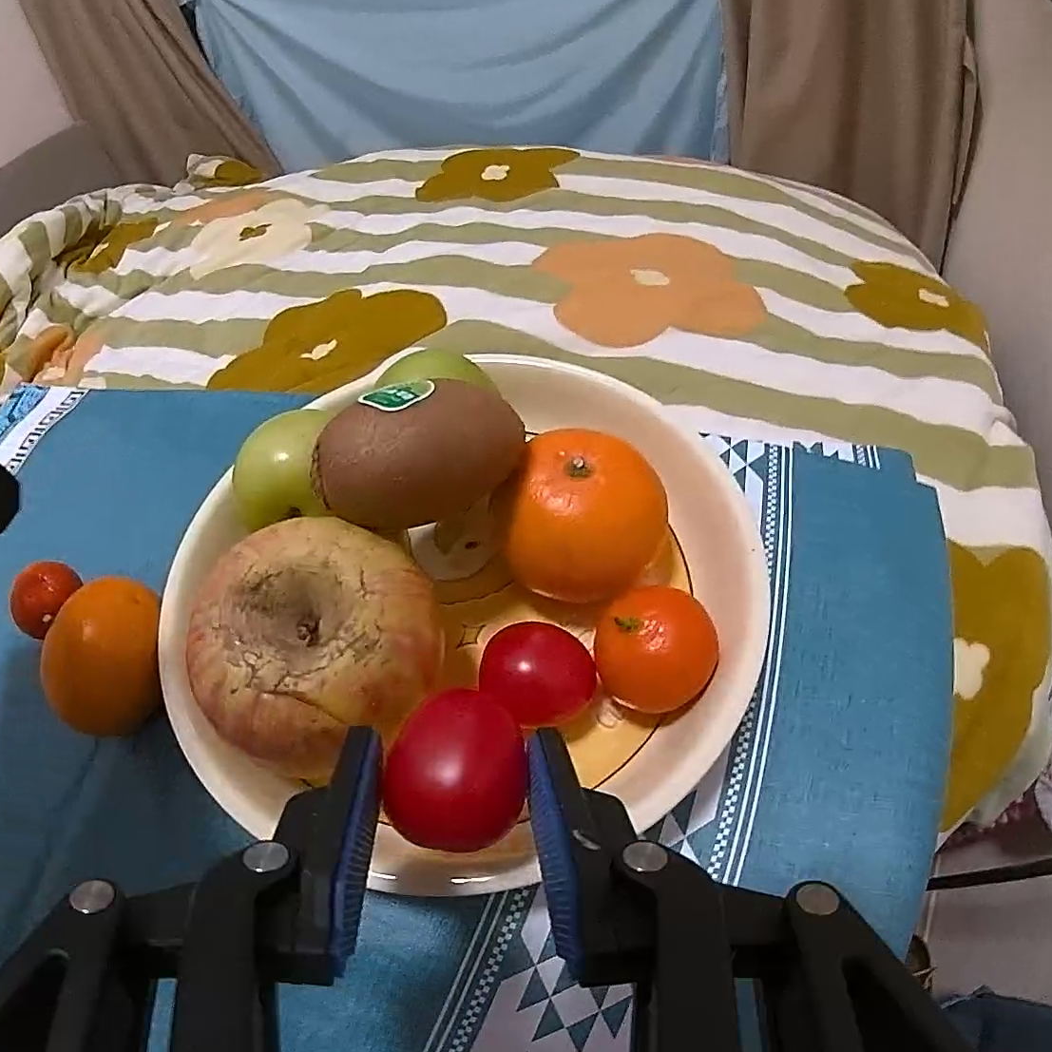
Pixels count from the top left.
**In the frame, is the orange located at 103,639 to the right or to the left of the kiwi?**
Left.

**Left or right: which way does the red tomato located at 456,767 travel to reach the orange located at 103,639 in this shot?**
Left.

**In the image, should the kiwi move up or down to reach the orange located at 103,639?**
Down.

**For the orange located at 103,639 to reach the red tomato located at 456,767, which depth direction relative to the camera is needed: farther or closer?**
Closer.

**In the image, does the red tomato located at 456,767 appear up or down from the kiwi?**
Down.

